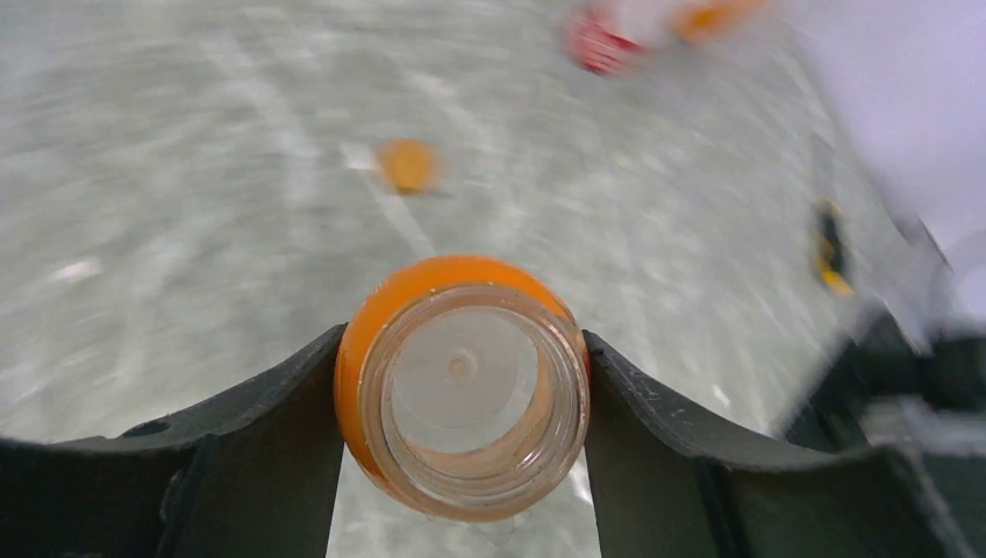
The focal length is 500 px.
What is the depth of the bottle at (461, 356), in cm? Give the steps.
Actual size ~ 6.3 cm
Edges: (461, 256), (461, 520)
Size in the image = 520 - 256 = 264 px
Depth = focal length * actual size / size in the image = 500 * 6.3 / 264 = 11.9 cm
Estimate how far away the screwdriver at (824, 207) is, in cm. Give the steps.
Actual size ~ 21.1 cm
Edges: (814, 134), (836, 293)
Size in the image = sqrt((836 - 814)**2 + (293 - 134)**2) = 161 px
Depth = focal length * actual size / size in the image = 500 * 21.1 / 161 = 65.5 cm
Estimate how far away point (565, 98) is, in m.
0.47
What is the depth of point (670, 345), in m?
0.47
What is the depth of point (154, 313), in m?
0.29
